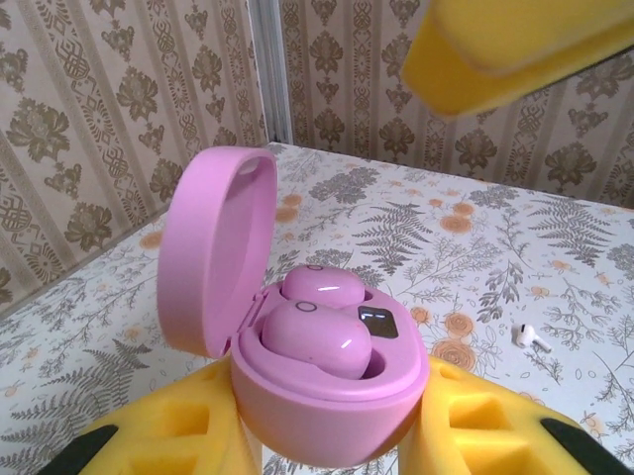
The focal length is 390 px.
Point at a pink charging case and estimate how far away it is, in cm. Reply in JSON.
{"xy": [322, 420], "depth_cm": 6.0}
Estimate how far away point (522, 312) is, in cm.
39.1
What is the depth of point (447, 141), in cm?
66.4
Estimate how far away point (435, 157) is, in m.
0.69
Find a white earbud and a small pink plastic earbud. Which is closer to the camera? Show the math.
White earbud: pixel (527, 336), depth ≈ 35.4 cm
Small pink plastic earbud: pixel (307, 332), depth ≈ 6.7 cm
Depths: 6.7 < 35.4
Answer: small pink plastic earbud
